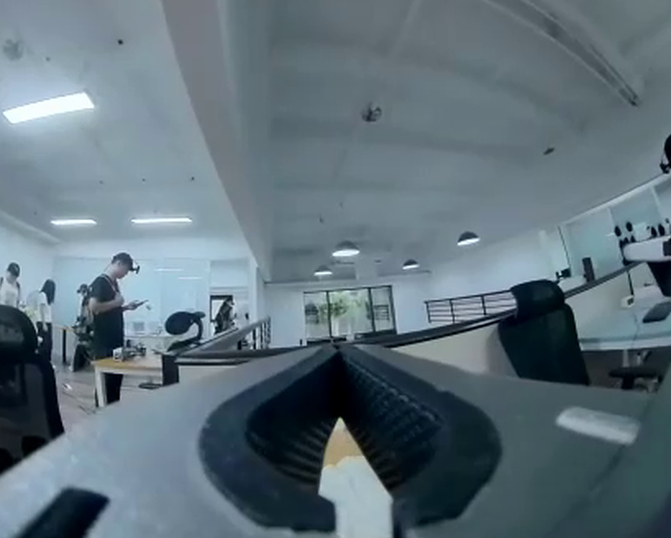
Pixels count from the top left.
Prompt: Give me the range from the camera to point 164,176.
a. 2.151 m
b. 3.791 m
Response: b

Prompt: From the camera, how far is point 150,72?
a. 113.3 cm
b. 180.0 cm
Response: b

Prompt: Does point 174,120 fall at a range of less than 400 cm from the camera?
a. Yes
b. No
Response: a

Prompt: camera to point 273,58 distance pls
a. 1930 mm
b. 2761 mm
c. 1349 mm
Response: a

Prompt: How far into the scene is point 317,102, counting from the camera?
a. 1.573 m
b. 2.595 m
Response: b

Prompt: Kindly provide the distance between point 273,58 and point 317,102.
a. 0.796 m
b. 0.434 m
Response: a

